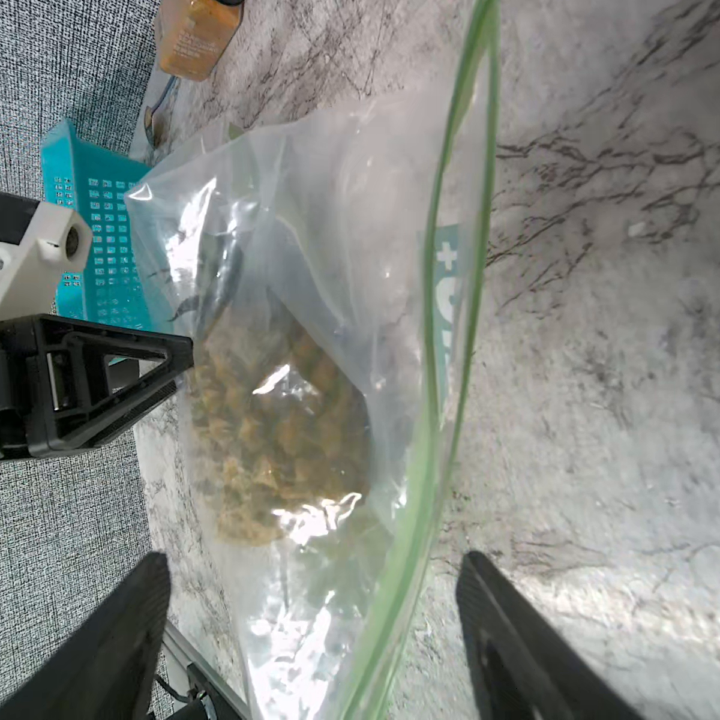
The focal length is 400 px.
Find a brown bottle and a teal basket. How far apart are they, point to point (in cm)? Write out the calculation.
Brown bottle: at (198, 26), depth ≈ 30.4 cm
Teal basket: at (90, 176), depth ≈ 40.7 cm
Difference across the image ≈ 15.3 cm
Depth difference = 40.7 - 30.4 = 10.3 cm
Total distance = √(difference across the image² + depth difference²) = √(15.3² + 10.3²) = 18.4 cm
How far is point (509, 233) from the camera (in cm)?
16.4
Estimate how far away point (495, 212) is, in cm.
16.8
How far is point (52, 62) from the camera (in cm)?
50.2
